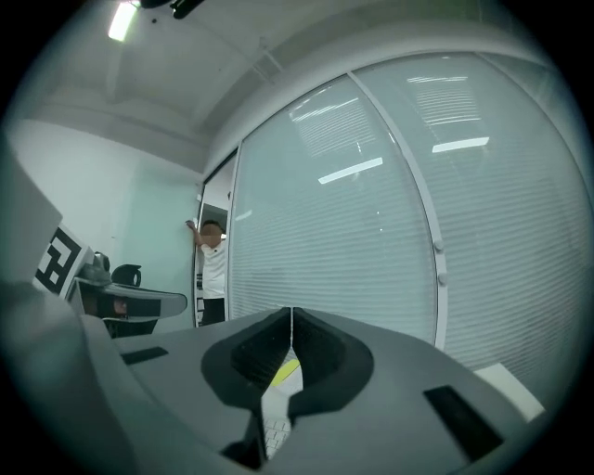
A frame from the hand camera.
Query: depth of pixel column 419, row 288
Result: 32.1 cm
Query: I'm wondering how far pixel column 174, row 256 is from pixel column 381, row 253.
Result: 161.0 cm
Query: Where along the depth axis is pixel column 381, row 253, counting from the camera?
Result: 40.4 cm
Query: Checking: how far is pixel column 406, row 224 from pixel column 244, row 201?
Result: 84.1 cm
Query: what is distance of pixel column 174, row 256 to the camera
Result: 109.2 cm
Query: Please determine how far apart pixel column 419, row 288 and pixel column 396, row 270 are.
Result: 8.9 cm
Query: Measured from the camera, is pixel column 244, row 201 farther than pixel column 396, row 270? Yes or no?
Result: yes
